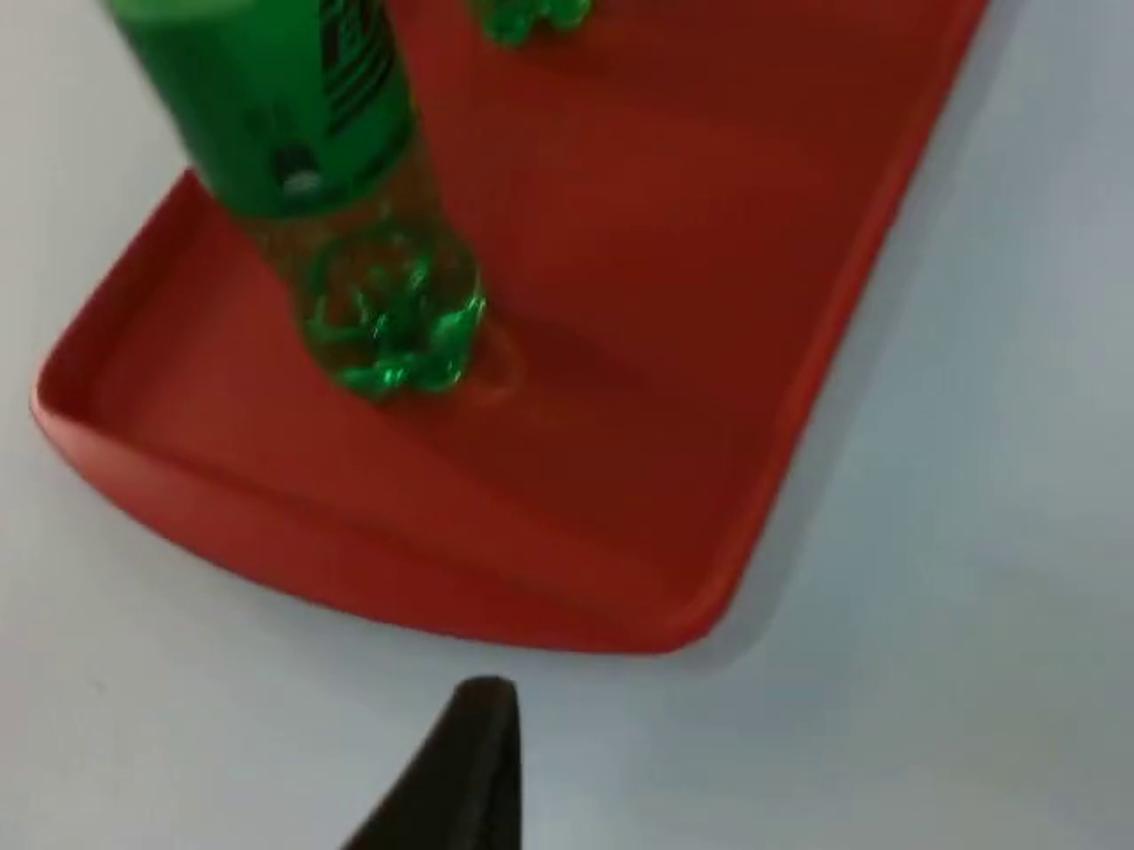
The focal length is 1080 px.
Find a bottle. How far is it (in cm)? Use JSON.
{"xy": [286, 92], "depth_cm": 25.0}
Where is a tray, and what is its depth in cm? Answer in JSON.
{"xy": [675, 177], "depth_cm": 39.9}
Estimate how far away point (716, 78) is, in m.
0.421
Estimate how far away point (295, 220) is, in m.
0.287
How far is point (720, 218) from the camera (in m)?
0.386
